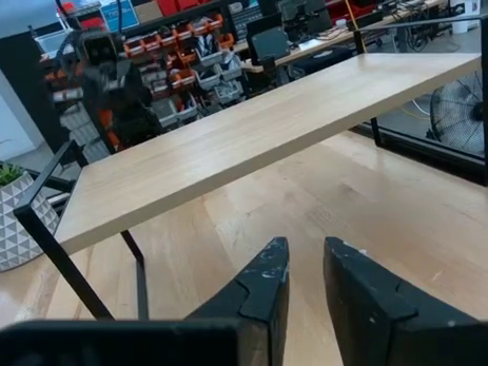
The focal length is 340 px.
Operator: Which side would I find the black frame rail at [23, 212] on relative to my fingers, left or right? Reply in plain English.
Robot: The lateral correction needed for the black frame rail at [23, 212] is to the left.
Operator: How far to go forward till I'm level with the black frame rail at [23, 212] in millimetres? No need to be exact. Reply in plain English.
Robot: For the fingertips to be even with the black frame rail at [23, 212], the arm must advance 108 mm.
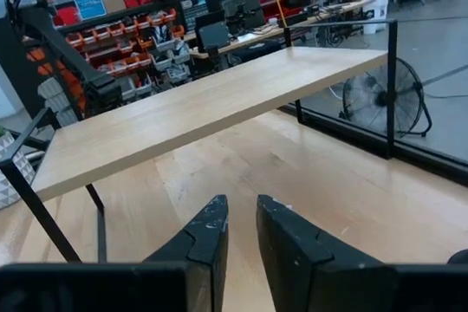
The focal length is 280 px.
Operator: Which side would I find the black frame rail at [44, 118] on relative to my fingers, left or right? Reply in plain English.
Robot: The lateral correction needed for the black frame rail at [44, 118] is to the left.
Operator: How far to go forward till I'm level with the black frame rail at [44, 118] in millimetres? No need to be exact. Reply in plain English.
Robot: For the fingertips to be even with the black frame rail at [44, 118], the arm must advance 267 mm.
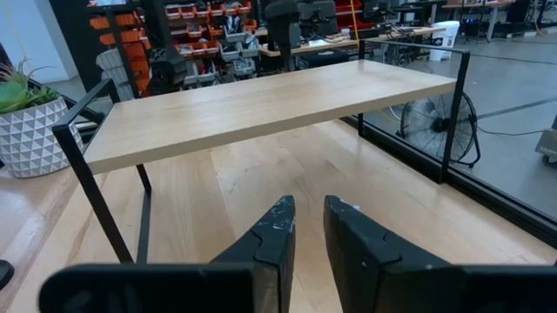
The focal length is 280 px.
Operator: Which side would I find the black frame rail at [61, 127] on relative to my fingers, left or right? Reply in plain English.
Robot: The lateral correction needed for the black frame rail at [61, 127] is to the left.
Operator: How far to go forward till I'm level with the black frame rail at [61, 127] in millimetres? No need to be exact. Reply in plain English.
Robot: For the fingertips to be even with the black frame rail at [61, 127], the arm must advance 109 mm.
